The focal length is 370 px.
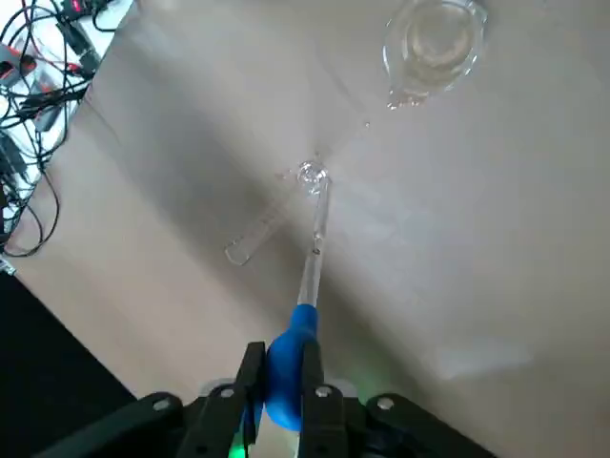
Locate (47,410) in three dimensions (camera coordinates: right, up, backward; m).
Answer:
(-0.809, -0.562, -1.144)

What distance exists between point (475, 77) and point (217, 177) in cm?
44.8

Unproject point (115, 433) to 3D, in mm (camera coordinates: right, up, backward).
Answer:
(-47, -50, -90)

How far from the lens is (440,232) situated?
567 mm

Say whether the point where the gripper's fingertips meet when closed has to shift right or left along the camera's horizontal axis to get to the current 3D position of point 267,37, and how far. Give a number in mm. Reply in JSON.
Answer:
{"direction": "left", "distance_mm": 47}

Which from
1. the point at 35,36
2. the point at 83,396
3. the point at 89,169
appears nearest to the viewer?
the point at 35,36

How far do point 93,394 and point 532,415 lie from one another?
1.290 metres

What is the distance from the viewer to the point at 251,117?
597 mm

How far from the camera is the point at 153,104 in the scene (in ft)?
2.165

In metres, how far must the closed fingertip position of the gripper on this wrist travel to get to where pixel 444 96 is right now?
0.435

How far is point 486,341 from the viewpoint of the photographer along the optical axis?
62.9 centimetres

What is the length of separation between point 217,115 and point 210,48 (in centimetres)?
10.3

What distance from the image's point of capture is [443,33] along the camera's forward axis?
439mm

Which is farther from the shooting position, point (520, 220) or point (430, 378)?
point (430, 378)

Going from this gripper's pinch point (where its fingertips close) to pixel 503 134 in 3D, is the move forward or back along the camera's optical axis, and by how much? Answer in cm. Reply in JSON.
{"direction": "forward", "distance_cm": 31.4}

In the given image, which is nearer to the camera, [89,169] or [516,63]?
[516,63]

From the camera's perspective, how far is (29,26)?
0.682 meters

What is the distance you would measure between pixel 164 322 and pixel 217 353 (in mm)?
172

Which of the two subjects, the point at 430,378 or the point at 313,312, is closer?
the point at 313,312

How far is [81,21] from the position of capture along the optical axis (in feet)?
2.081

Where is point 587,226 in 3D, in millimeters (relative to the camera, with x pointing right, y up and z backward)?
(372, 5, -484)

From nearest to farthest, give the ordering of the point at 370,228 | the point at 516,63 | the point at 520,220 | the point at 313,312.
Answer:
the point at 313,312 → the point at 516,63 → the point at 520,220 → the point at 370,228

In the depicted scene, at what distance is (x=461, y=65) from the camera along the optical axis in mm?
450

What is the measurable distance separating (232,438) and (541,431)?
0.803 meters

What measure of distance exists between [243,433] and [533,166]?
0.502 meters

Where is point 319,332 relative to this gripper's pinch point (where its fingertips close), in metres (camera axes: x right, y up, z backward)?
(0.037, -0.160, -0.621)

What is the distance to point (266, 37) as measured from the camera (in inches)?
20.68
